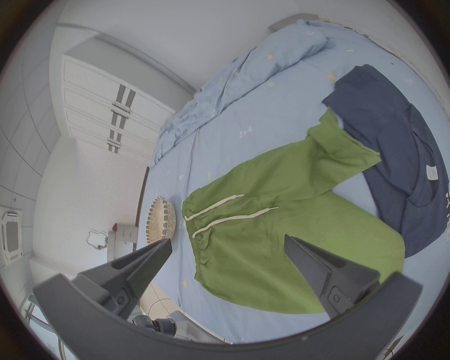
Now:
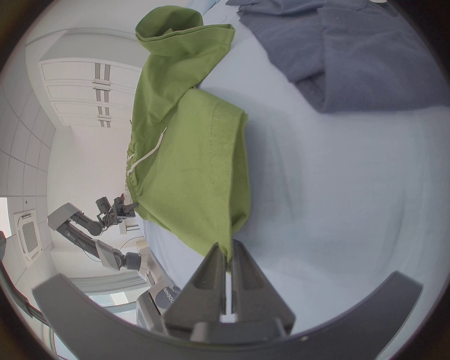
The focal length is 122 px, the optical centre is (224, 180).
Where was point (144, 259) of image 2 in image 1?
[180, 327]
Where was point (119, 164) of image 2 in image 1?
[120, 193]
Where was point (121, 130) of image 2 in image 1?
[129, 160]
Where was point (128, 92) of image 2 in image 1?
[147, 126]
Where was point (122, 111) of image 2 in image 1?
[135, 143]
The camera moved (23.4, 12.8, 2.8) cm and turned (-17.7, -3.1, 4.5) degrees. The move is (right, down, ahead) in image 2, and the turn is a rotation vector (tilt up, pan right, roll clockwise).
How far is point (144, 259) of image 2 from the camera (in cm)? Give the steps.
In image 1: (180, 327)
Lens distortion: too large to triangulate
Estimated depth ≈ 40.3 cm
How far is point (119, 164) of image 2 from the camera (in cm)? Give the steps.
In image 1: (120, 193)
Lens distortion: too large to triangulate
Estimated depth ≈ 213.8 cm
